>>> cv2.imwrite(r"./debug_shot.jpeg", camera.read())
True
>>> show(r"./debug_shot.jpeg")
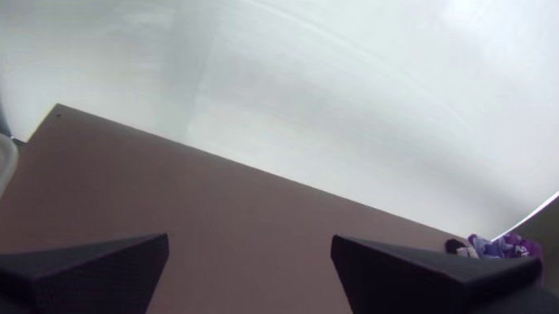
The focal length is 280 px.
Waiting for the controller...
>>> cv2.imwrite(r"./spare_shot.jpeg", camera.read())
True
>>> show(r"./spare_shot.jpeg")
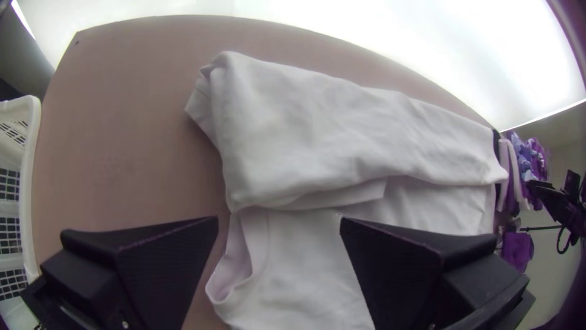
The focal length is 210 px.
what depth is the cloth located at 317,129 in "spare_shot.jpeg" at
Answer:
16.4 cm
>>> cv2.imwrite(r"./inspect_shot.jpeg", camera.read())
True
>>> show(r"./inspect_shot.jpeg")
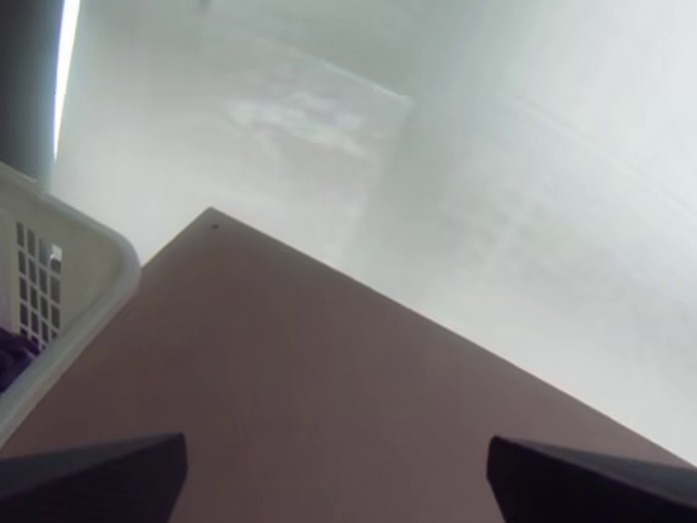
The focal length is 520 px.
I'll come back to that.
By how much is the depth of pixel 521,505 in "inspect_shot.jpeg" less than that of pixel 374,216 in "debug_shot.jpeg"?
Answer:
44.4 cm
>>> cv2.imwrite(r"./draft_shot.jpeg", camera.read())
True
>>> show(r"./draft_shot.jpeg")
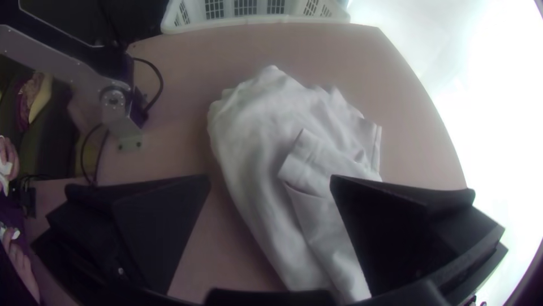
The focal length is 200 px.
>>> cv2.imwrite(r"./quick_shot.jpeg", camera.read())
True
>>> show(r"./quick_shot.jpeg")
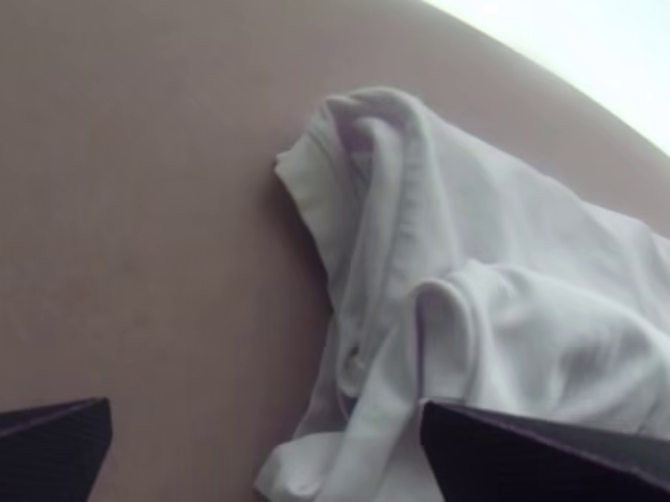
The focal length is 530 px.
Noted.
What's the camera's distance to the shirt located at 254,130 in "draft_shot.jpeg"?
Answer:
23.0 cm
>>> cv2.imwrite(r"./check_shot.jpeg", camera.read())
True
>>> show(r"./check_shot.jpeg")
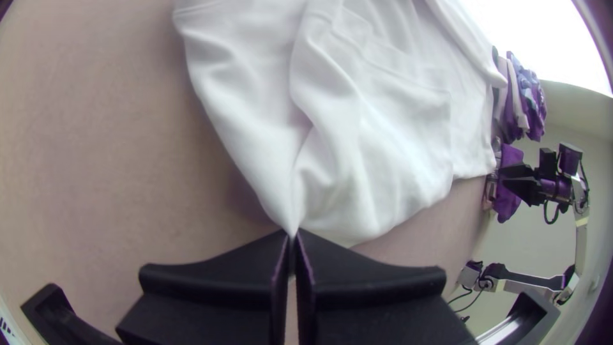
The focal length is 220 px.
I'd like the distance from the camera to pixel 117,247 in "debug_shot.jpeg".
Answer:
6.7 cm
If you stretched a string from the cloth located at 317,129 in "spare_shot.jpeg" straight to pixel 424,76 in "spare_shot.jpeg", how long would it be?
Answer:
29.0 cm
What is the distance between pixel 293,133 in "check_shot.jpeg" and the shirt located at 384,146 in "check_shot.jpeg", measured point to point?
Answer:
7.4 cm
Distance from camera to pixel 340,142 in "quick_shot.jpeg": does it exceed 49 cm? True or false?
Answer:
False
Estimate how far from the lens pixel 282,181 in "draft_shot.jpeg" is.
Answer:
20.4 cm
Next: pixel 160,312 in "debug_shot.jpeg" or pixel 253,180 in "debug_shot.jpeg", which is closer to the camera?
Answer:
Pixel 160,312 in "debug_shot.jpeg"
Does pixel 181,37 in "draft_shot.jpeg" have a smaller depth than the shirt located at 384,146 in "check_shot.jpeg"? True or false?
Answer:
False
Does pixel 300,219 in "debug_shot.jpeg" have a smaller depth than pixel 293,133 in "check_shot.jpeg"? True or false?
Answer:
False
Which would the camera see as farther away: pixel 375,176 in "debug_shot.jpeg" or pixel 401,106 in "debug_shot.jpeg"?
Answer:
Pixel 375,176 in "debug_shot.jpeg"
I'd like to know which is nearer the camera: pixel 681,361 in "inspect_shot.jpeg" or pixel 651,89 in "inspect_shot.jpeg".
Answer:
Pixel 651,89 in "inspect_shot.jpeg"
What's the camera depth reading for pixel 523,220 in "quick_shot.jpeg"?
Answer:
24.4 cm
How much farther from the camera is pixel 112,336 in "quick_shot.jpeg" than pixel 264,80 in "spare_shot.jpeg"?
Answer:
4.3 cm
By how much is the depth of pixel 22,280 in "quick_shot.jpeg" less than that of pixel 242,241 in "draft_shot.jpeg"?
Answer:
3.3 cm
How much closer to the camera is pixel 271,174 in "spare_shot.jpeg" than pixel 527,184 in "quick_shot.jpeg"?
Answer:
11.0 cm
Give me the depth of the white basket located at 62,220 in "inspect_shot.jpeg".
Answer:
45.2 cm
